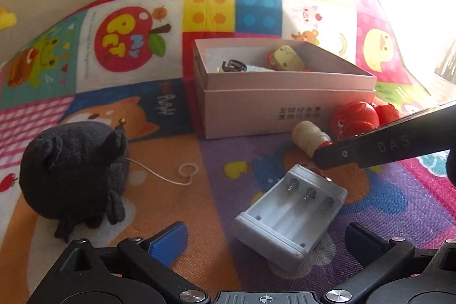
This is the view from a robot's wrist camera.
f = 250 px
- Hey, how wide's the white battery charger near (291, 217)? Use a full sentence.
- To grasp the white battery charger near (291, 217), the gripper must open about 4.8 cm.
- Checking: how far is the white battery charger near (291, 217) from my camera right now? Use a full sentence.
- From the viewpoint of this photo, the white battery charger near (291, 217) is 16.0 cm away.
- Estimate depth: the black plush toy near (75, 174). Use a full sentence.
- Seen from the camera, the black plush toy near (75, 174) lies at a depth of 11.9 cm.
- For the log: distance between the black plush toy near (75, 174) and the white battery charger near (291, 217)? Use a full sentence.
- The direct distance between the black plush toy near (75, 174) and the white battery charger near (291, 217) works out to 14.2 cm.
